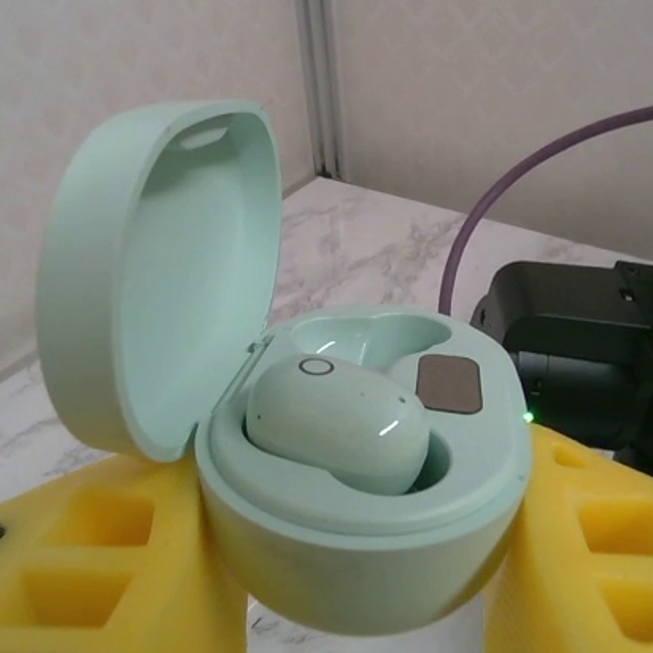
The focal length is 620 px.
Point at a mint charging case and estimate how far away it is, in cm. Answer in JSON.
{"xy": [162, 239], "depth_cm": 8.1}
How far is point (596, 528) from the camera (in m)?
0.068
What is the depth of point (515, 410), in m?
0.078
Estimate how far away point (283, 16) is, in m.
0.782
